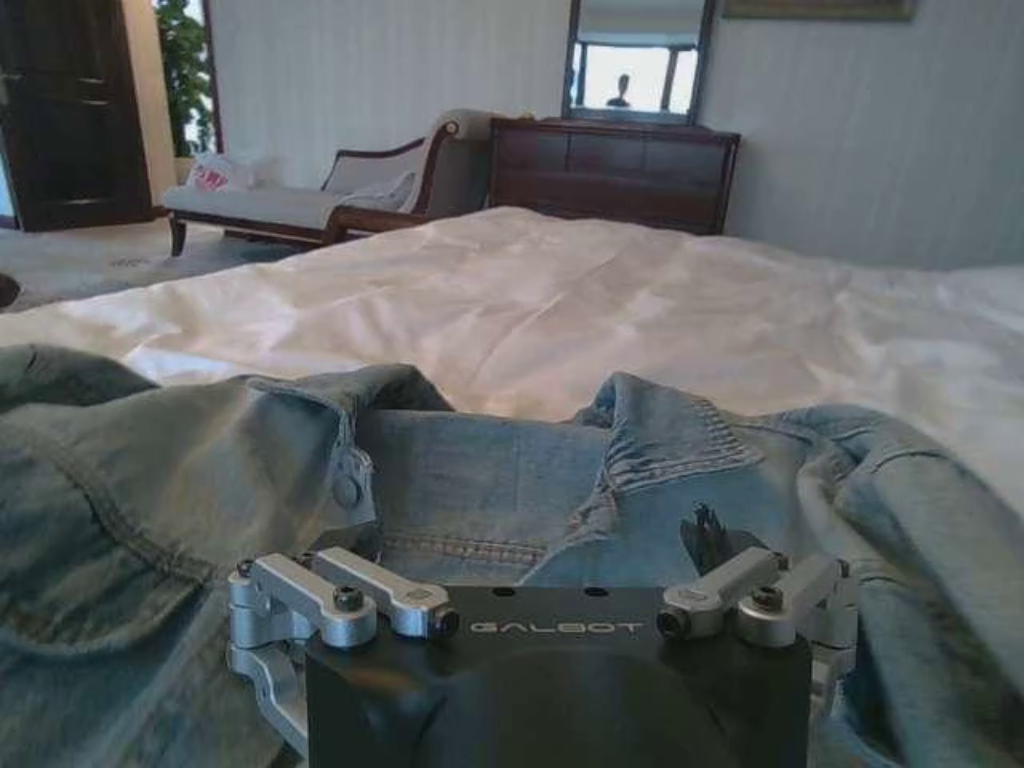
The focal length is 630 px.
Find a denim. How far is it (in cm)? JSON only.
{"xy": [140, 488], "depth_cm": 29.0}
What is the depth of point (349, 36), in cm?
363.8
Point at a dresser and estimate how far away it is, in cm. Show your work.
Location: (573, 168)
Opposite edges: (494, 154), (730, 185)
Size in the image = √((730 − 494)² + (185 − 154)²) = 238 px
Real size ≈ 112.8 cm
Distance from the camera = focal length × real size ÷ size in the image = 630 × 112.8 ÷ 238 = 298.6 cm
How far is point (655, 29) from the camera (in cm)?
306.2
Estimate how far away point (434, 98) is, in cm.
358.5
